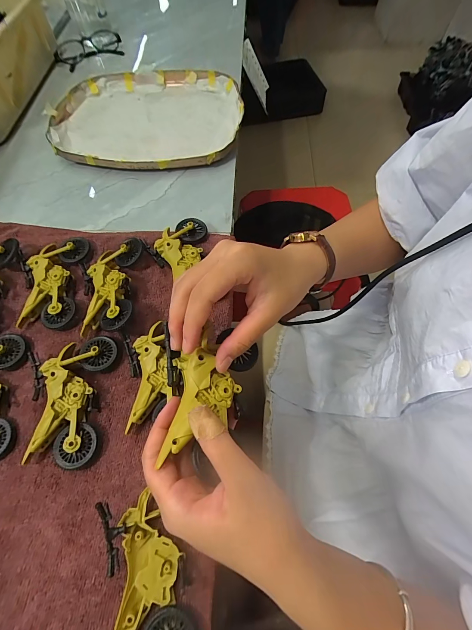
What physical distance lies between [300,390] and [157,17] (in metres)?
0.813

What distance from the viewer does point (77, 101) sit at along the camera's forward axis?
19.62 inches

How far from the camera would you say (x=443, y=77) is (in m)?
1.624

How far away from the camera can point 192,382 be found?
212 mm

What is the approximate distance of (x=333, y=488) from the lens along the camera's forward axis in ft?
1.144

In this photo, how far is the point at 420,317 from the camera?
9.12 inches

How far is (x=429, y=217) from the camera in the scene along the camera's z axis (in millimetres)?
269

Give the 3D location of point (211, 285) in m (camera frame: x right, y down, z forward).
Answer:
(-0.016, -0.020, 0.195)

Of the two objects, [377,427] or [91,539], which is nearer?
[91,539]

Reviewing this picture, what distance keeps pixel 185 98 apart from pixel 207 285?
0.483 metres

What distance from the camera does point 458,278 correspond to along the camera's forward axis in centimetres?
20.1

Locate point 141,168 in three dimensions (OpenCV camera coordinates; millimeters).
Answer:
(-136, -210, 425)

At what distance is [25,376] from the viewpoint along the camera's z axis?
0.295m

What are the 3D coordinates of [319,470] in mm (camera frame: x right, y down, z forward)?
(103, 193, 368)

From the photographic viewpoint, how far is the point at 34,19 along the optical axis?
1.604ft

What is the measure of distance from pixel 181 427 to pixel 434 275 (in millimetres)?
217

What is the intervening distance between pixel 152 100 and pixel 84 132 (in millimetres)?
135

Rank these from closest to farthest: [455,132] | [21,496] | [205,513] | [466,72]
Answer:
[205,513] < [455,132] < [21,496] < [466,72]

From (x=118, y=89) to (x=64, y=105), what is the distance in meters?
0.097

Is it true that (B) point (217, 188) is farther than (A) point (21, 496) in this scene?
Yes

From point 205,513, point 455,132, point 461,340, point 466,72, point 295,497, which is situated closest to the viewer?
point 205,513

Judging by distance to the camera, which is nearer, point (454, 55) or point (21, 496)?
point (21, 496)

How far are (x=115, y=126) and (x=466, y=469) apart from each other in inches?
23.10
